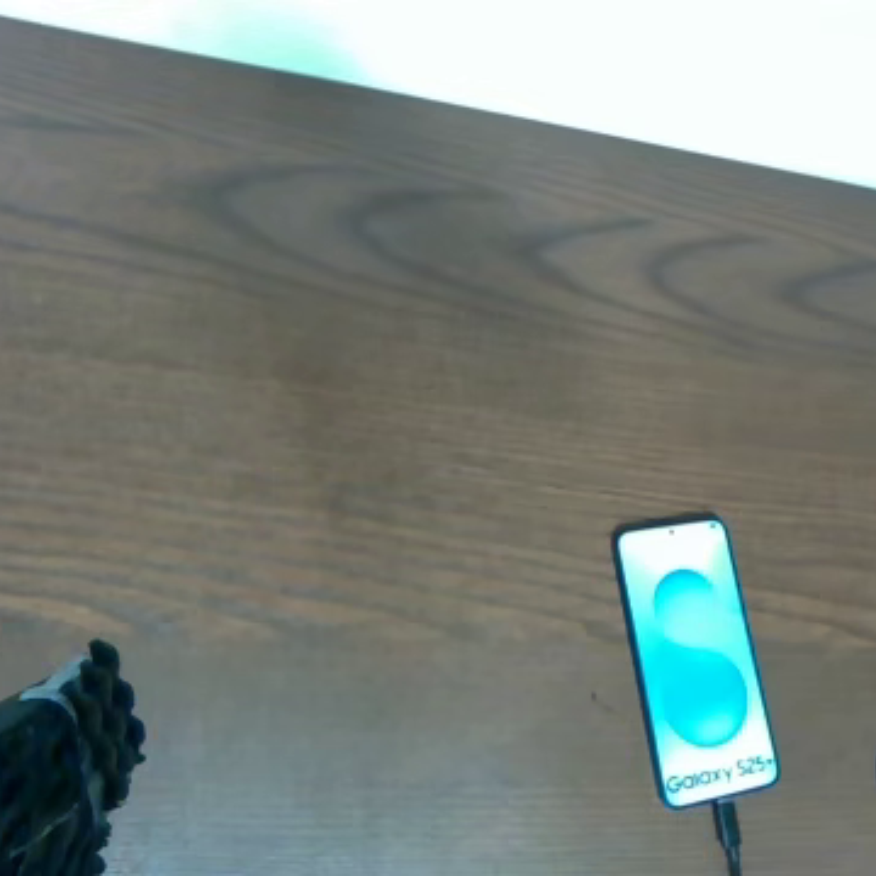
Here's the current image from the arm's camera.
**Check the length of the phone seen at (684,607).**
The object referred to as the phone seen at (684,607) is roughly 160 mm long.

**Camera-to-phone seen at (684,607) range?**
From where the picture was taken, the phone seen at (684,607) is about 471 mm away.

